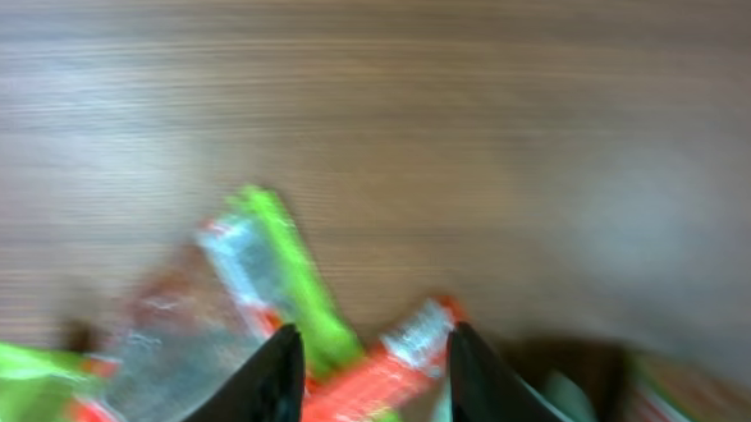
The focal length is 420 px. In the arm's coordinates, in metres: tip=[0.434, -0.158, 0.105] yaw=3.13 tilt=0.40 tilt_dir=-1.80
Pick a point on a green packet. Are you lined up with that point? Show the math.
Green packet: at (251, 242)
Where the gripper would land: (356, 250)
Gap right in the image ≈ -0.052 m
Gap up in the image ≈ 0.004 m
Image right, in the arm's axes = (cos(yaw), sin(yaw)) = (cos(3.13), sin(3.13)) = (-1.000, 0.012)
Image up, in the arm's axes = (-sin(yaw), cos(yaw)) = (-0.012, -1.000)
Move = gap right × image right + gap up × image up = -0.052 × (-1.000, 0.012) + 0.004 × (-0.012, -1.000) = (0.052, -0.005) m
Goal = tip + move = (0.434, -0.158) + (0.052, -0.005) = (0.486, -0.163) m
Length of the move = √(0.052² + (-0.005)²) = 0.052 m
Lined up (within 0.02 m)? 0.052 ≥ 0.02, so no
